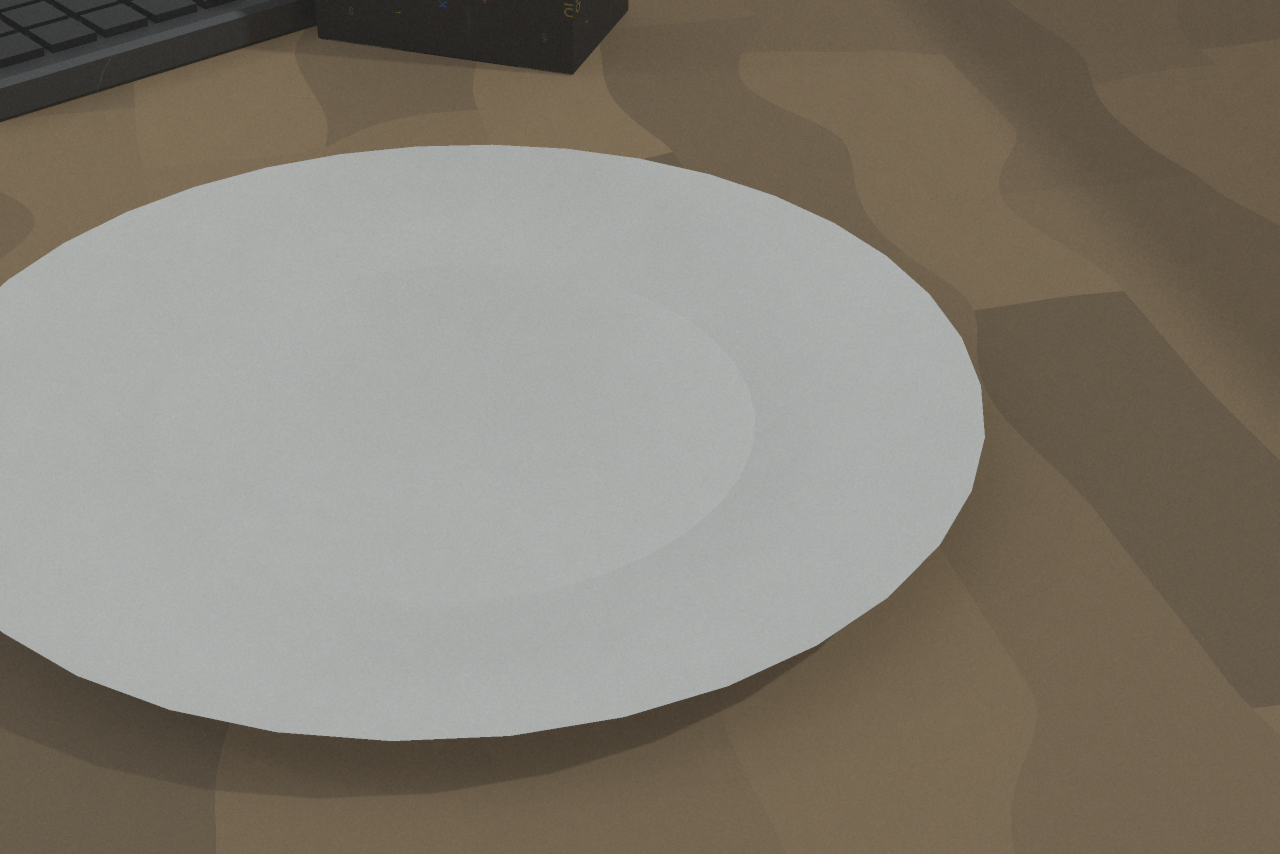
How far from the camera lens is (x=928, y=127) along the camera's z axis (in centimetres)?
64.0

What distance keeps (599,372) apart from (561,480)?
48 mm

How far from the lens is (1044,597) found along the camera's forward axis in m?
0.44

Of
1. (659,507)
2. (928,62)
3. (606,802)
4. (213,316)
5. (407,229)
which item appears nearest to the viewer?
(606,802)

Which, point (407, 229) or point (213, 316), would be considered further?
point (407, 229)

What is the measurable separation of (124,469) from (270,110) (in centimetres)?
21.0

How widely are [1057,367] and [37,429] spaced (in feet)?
0.84

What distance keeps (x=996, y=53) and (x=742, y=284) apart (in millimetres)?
202

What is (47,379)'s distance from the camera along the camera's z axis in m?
0.49

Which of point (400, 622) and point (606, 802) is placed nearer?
point (606, 802)

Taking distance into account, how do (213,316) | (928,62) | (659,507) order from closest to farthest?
(659,507)
(213,316)
(928,62)

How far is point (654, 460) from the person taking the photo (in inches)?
18.75

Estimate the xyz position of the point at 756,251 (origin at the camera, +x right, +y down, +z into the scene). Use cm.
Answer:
(3.2, -4.8, 54.7)

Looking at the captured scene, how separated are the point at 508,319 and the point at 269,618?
13.9 centimetres

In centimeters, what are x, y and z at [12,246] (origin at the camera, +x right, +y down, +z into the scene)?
(-17.9, -5.1, 56.8)

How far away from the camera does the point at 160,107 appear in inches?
25.44

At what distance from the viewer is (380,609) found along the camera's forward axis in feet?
1.40

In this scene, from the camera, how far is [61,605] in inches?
16.34

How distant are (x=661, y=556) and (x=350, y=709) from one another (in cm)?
8.6

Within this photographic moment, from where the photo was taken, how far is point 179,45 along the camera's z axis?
66.6cm

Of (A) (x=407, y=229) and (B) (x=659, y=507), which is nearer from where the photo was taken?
(B) (x=659, y=507)

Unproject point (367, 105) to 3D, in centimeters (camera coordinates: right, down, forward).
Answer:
(-8.9, -10.5, 64.9)

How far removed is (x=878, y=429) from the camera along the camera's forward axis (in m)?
0.47
